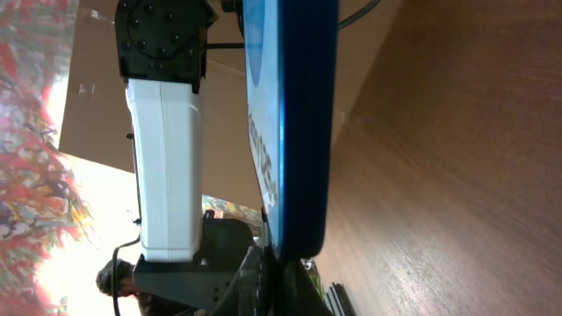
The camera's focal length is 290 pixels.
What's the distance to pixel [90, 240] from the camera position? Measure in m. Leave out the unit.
2.839
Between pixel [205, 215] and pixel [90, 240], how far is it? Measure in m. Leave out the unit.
3.160
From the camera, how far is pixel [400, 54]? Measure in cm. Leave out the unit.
71.0
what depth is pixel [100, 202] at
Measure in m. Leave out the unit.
2.770
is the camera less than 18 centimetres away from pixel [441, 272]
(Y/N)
N.
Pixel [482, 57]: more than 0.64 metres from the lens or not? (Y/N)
N.
